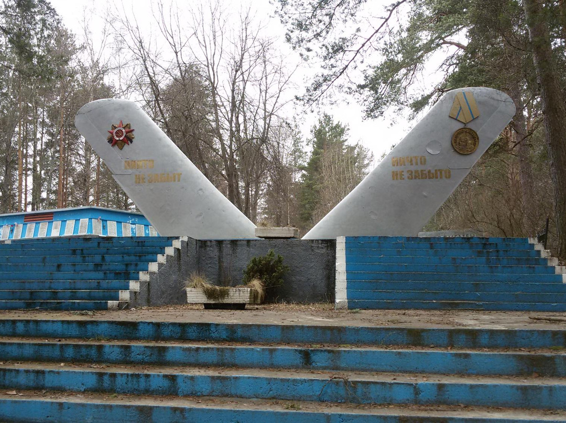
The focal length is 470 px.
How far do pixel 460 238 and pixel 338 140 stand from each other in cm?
3134

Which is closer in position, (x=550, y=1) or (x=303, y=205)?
(x=550, y=1)

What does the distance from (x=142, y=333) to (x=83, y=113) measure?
261 inches

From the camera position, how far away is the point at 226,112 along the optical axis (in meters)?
15.7

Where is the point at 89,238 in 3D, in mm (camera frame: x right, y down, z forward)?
(-3695, 516, 8922)

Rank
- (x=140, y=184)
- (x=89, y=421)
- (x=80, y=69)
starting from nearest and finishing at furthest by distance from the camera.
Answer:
(x=89, y=421), (x=140, y=184), (x=80, y=69)

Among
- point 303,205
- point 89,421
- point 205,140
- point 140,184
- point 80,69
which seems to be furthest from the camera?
point 303,205

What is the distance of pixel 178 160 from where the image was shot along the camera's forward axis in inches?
367

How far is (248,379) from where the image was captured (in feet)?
12.1

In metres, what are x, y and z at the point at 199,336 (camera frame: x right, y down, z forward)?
(-0.79, 1.19, 4.42)

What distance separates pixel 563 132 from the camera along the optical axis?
334 inches

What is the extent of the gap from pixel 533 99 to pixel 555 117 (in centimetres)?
370

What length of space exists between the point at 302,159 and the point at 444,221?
54.6ft

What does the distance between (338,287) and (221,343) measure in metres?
2.95

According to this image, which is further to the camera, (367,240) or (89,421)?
(367,240)

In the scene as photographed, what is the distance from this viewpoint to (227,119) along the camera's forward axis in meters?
15.6

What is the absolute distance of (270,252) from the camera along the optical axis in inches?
339

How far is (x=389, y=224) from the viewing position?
8.57 m

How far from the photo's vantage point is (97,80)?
72.4 ft

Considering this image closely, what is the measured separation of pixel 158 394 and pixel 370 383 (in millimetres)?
1675

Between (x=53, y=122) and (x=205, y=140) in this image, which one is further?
(x=53, y=122)

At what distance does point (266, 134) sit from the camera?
609 inches

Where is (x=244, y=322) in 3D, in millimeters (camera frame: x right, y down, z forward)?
(-381, 1102, 4613)
